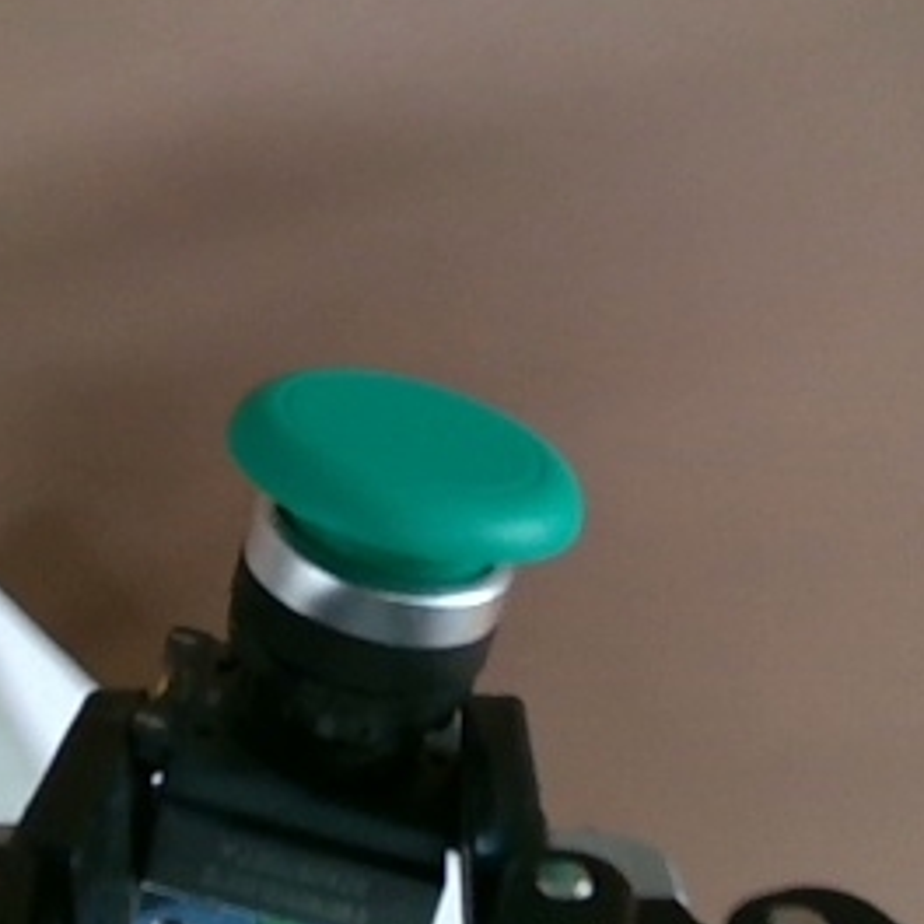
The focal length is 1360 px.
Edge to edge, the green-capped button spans 3.7 cm.
